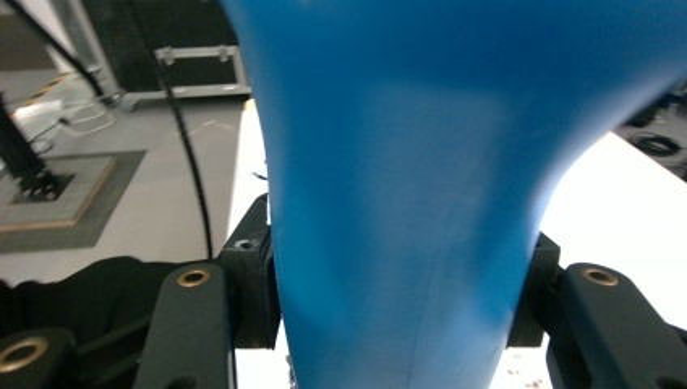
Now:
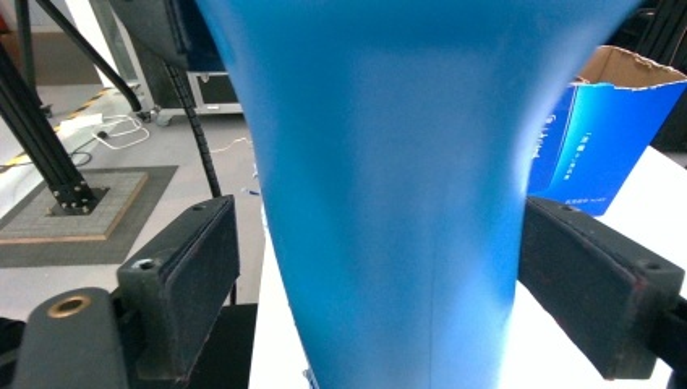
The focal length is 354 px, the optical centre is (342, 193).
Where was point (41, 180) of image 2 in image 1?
[1, 168]
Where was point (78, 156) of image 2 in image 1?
[39, 143]
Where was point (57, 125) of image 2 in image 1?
[13, 112]
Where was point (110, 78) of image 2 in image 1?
[68, 63]
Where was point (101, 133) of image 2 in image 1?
[61, 120]
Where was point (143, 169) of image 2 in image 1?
[109, 154]
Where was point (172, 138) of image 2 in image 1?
[139, 123]
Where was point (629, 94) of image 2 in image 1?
hidden
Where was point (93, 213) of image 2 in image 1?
[59, 199]
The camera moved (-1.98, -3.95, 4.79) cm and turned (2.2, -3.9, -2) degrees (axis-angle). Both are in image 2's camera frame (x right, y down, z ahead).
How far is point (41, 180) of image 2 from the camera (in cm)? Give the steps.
Same point in image 1: (1, 168)
Lens distortion: small
Corrected for the turn = (1, 168) rotated by (-2.2, 3.9, 2) degrees = (46, 172)
Disparity in y = 172 - 180 = -8 px, too small to triangulate
Estimated depth ~ 168.6 cm
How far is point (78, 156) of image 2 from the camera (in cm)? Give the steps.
Same point in image 1: (39, 143)
Lens distortion: small
Corrected for the turn = (39, 143) rotated by (-2.2, 3.9, 2) degrees = (81, 150)
Disparity in y = 150 - 156 = -6 px, too small to triangulate
Estimated depth ~ 187.9 cm
